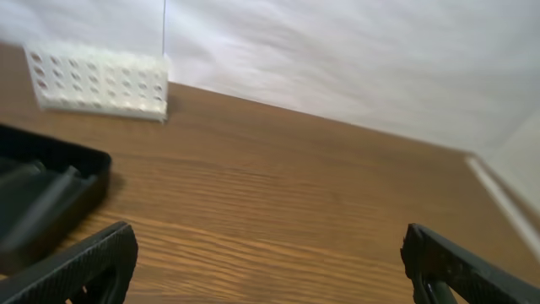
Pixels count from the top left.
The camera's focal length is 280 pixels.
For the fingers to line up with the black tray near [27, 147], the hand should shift 28.2 centimeters to the left.
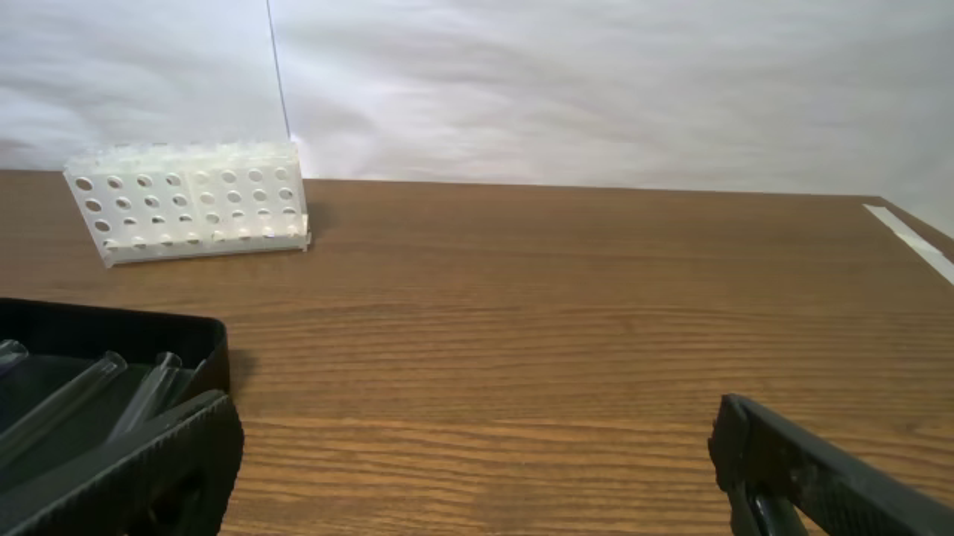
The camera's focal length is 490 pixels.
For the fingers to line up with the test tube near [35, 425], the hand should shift 26.6 centimeters to the left.
